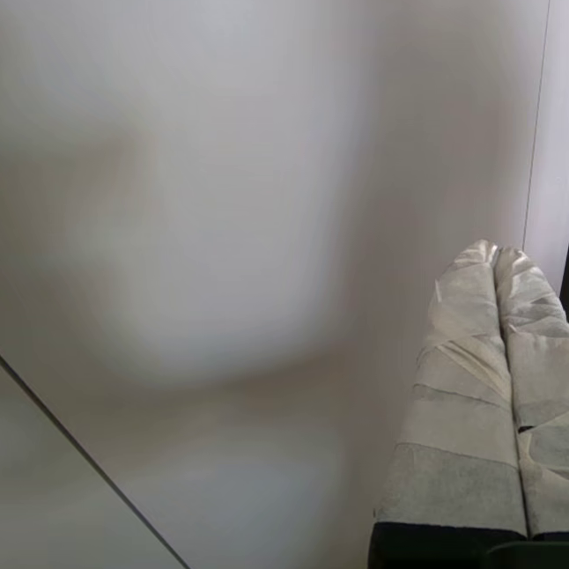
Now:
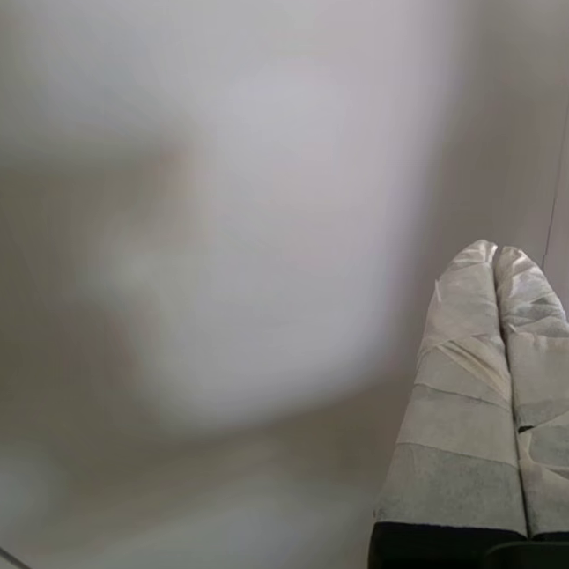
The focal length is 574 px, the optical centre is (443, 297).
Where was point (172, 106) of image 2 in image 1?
[225, 24]
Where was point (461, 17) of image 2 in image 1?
out of view
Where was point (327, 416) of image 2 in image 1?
[339, 322]
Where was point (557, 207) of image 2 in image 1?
[537, 143]
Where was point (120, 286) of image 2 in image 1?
[179, 175]
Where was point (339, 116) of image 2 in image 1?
[353, 43]
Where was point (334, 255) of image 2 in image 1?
[347, 168]
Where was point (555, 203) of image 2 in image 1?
[535, 139]
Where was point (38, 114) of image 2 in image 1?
[129, 23]
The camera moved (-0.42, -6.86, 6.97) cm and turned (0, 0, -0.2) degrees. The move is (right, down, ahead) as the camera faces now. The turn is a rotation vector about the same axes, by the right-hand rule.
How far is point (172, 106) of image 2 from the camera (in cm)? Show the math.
In image 1: (225, 24)
Lens distortion: small
Corrected for the turn = (225, 24) rotated by (0, 0, 0.2) degrees = (226, 23)
Disparity in y = 23 - 106 = -83 px
Pixels from centre = 23 - 297 = -274 px
Depth = (focal length * move down - pixels from centre * move ahead) / disparity = (574 * (-6.86) - (-274) * 6.97) / (-83) = (-3937.64 - (-1909.78)) / (-83) = -2027.86 / (-83) = 24.4 cm
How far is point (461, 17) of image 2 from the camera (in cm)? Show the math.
In image 1: out of view, so can't triangulate
Estimated depth ~ 29.3 cm
